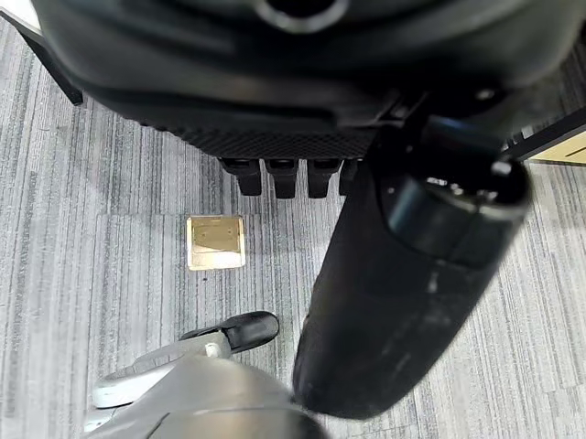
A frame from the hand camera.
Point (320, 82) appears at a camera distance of 49 millimeters.
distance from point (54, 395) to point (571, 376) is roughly 1219 millimeters
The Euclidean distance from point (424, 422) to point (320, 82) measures 786 millimeters.
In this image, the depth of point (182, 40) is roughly 43 millimeters.
